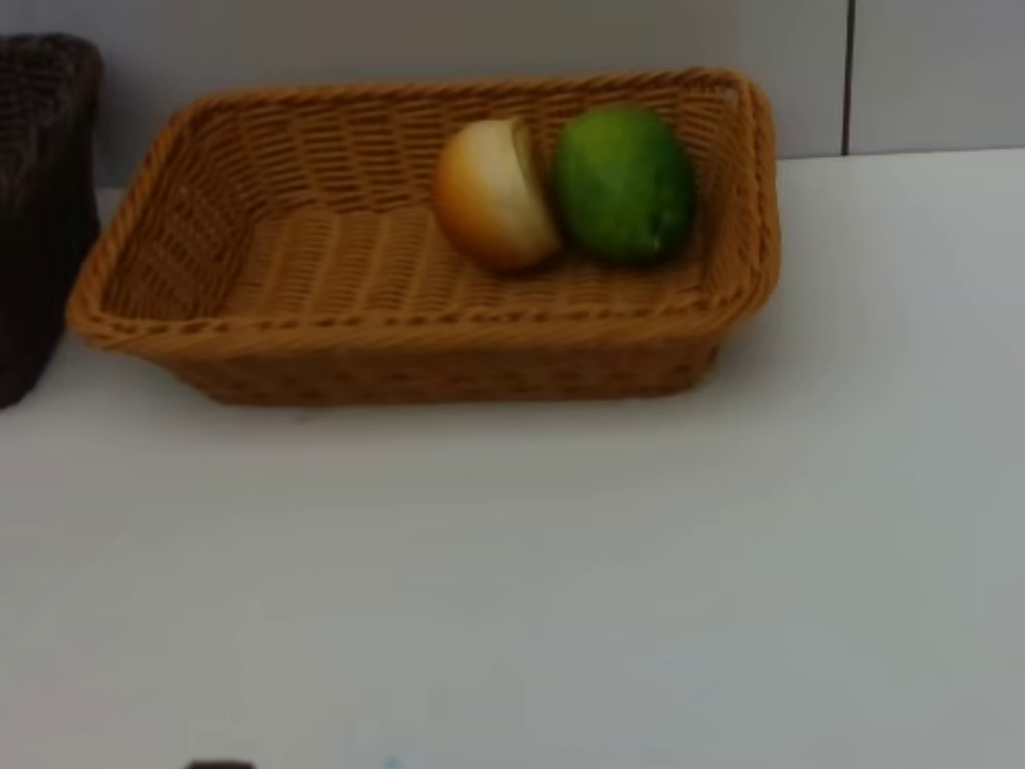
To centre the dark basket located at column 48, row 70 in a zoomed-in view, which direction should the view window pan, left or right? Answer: left
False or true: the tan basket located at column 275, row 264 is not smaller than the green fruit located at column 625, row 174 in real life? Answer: true
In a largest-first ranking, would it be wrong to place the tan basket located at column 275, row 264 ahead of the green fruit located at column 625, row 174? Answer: no
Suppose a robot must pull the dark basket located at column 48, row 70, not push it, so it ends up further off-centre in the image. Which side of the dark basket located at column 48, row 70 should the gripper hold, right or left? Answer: left
